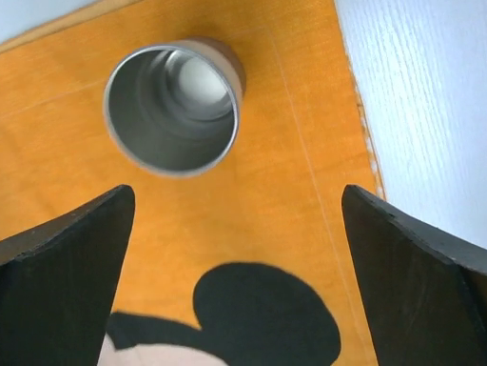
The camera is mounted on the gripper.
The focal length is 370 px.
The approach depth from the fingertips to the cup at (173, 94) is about 0.13m.
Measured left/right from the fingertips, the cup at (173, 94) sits 0.05m to the left.
